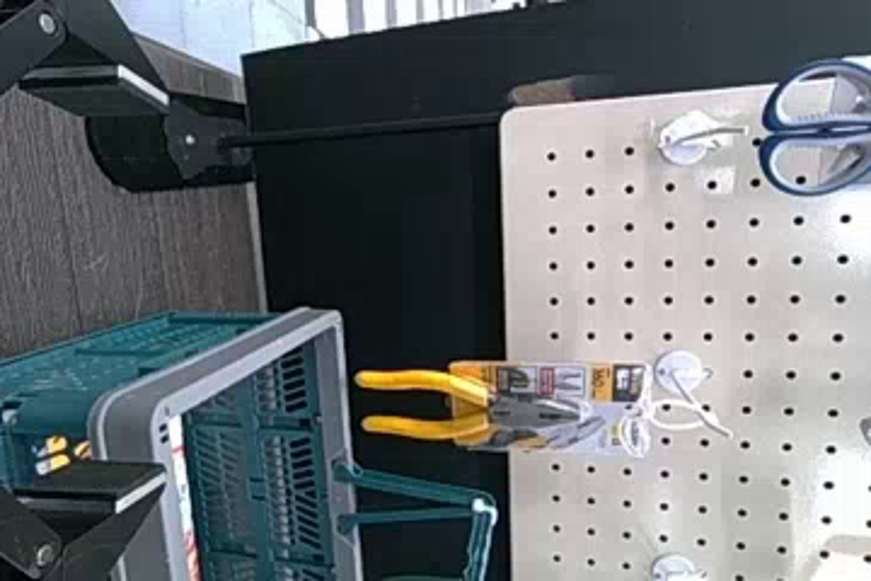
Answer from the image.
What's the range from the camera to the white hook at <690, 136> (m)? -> ~0.369 metres
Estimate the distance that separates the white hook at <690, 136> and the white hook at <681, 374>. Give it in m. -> ~0.180 metres
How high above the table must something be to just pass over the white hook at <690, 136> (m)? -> ~0.432 metres
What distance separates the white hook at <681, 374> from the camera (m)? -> ~0.410 metres
